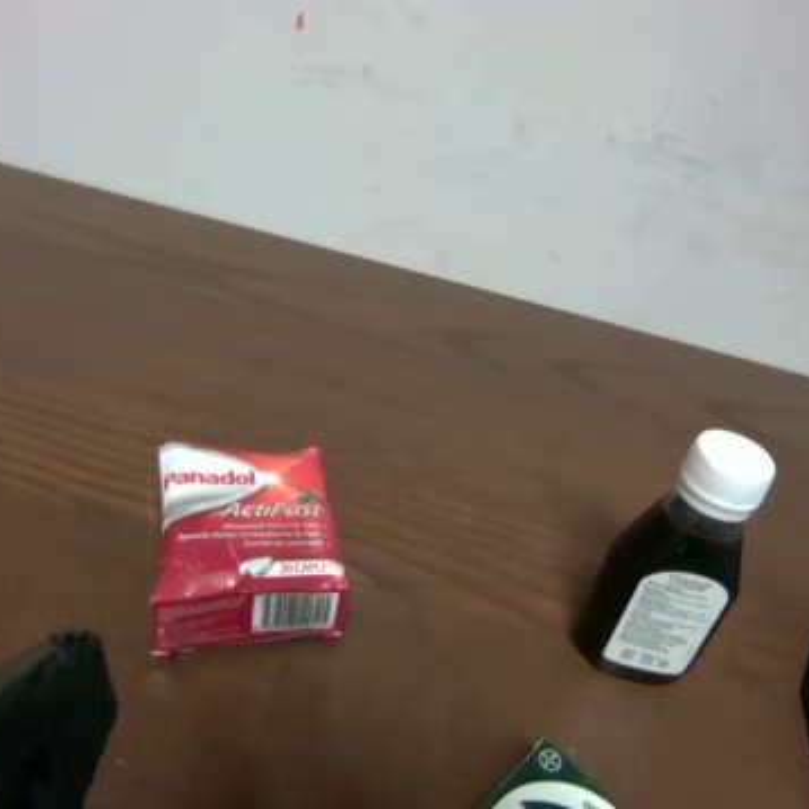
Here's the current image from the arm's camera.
> Left or right of the gripper: the bottle?
right
> How far is the white cap from where the fingertips are, in mm?
190 mm
> Determine whether the red box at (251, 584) is positioned to the right of the gripper in the frame.
no
> how far ahead of the gripper tips is the red box along its axis
Report lengths in mm.
138 mm
